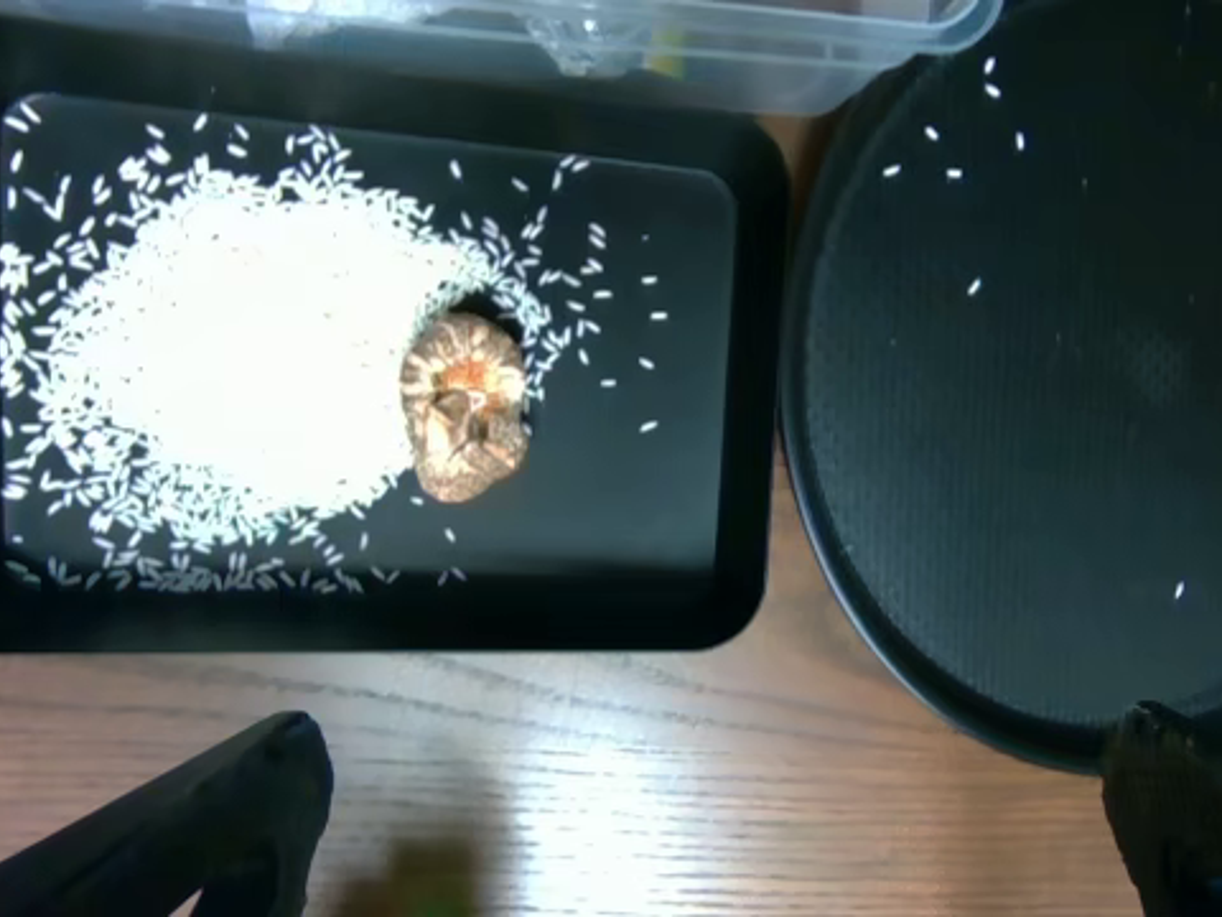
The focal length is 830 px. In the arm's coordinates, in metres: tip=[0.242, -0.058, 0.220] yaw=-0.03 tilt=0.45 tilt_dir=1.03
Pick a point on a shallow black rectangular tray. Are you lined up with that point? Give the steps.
Shallow black rectangular tray: pixel (614, 546)
Going straight down, the gripper lands at: (579, 505)
Offset right in the image ≈ 0.015 m
Offset up in the image ≈ -0.017 m
Image right, in the arm's axes = (cos(yaw), sin(yaw)) = (cos(-0.03), sin(-0.03)) = (1.000, -0.030)
Image up, in the arm's axes = (-sin(yaw), cos(yaw)) = (0.030, 1.000)
Move = offset right × image right + offset up × image up = 0.015 × (1.000, -0.030) + (-0.017) × (0.030, 1.000) = (0.014, -0.017) m
Goal = tip + move = (0.242, -0.058) + (0.014, -0.017) = (0.256, -0.075) m
Distance to move = √(0.014² + (-0.017)²) = 0.022 m
Lined up (within 0.02 m)? 0.022 ≥ 0.02, so no
